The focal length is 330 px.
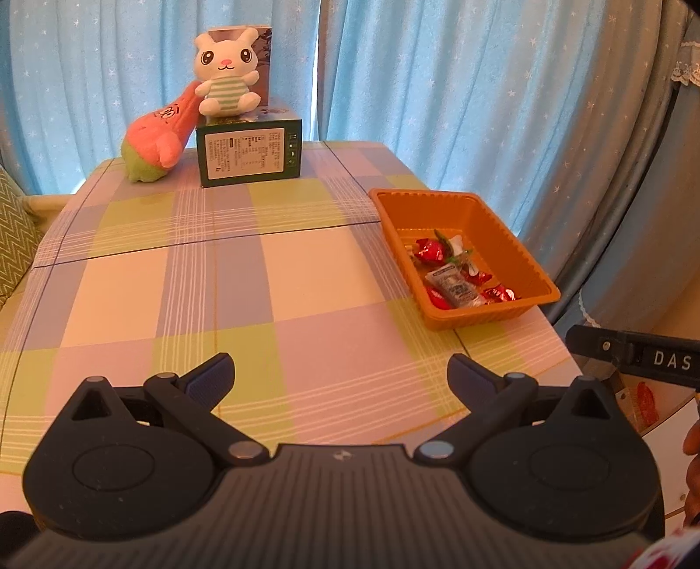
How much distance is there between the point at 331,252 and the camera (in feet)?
1.610

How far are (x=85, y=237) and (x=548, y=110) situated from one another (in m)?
1.231

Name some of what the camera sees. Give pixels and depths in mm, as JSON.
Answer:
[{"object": "green box", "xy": [248, 150], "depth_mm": 576}, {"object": "white bunny plush", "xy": [226, 72], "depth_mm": 490}, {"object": "pink plush", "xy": [159, 137], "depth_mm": 546}, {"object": "orange tray", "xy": [503, 227], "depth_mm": 485}]

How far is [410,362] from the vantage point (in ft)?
1.189

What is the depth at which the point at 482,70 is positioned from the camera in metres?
0.760

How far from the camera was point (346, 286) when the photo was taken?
443mm

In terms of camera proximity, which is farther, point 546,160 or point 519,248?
point 546,160

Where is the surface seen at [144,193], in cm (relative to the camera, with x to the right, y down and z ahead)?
(-39.8, -16.9, 56.2)

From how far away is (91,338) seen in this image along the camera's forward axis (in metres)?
0.318

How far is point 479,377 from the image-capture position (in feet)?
0.345

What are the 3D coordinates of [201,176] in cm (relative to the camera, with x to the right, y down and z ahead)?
(-27.2, -19.5, 57.5)

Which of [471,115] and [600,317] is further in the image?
[600,317]

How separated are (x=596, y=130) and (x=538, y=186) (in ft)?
1.116

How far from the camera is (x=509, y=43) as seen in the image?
2.252 ft

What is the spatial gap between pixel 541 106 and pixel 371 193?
0.749 metres

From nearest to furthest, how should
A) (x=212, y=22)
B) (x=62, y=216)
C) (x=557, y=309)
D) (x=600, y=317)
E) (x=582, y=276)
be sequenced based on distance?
1. (x=62, y=216)
2. (x=212, y=22)
3. (x=600, y=317)
4. (x=582, y=276)
5. (x=557, y=309)

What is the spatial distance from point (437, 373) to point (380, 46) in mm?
844

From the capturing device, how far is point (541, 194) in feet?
3.412
